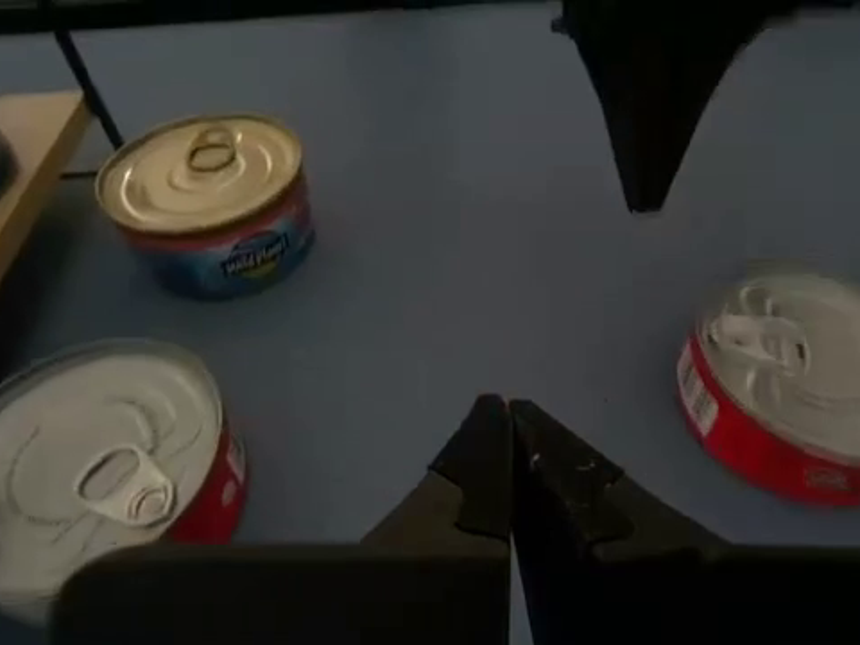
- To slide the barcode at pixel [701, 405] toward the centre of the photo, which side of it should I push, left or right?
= right
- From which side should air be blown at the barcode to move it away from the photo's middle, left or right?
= left
